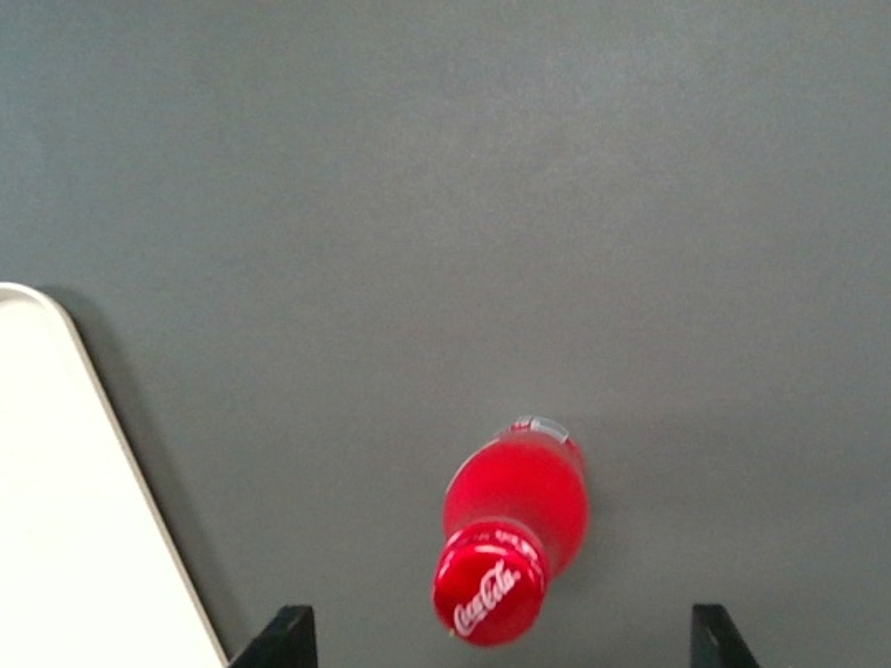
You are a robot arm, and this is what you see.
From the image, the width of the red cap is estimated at 1.0 inches.
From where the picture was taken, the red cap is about 5.9 inches away.
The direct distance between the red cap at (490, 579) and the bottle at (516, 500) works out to 1.6 inches.
